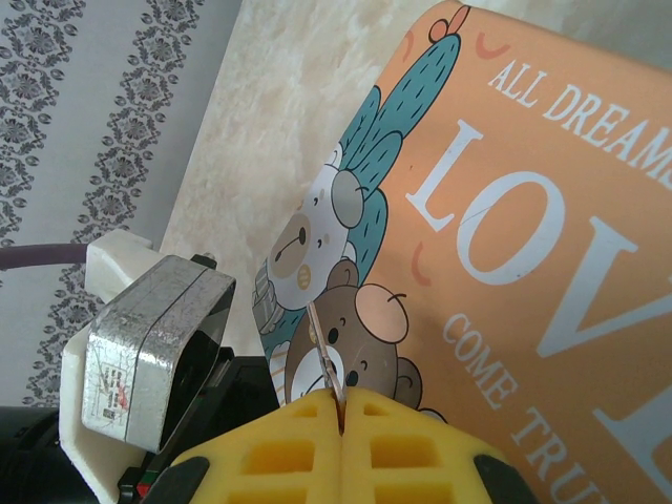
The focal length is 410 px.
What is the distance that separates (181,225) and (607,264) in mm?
532

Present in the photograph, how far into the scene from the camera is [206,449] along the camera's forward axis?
66 millimetres

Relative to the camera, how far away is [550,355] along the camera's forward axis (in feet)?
0.245

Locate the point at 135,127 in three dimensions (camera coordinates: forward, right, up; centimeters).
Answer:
(60.1, -29.3, 18.9)

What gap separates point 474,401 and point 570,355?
0.071 ft

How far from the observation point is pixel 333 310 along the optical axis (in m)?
0.128

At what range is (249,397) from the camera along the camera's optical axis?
0.168 m

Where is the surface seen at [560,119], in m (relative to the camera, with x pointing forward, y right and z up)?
(0.083, 0.046, 0.028)

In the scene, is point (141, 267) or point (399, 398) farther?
point (141, 267)

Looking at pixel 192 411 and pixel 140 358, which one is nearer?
pixel 140 358

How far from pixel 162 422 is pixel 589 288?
0.105m

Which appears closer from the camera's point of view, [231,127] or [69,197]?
[231,127]

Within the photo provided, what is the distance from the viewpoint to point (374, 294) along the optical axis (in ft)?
0.376

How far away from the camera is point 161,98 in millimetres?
607

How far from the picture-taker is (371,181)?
0.126 m

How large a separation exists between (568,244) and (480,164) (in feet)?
0.094

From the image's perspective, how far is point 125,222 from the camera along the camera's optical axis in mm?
628

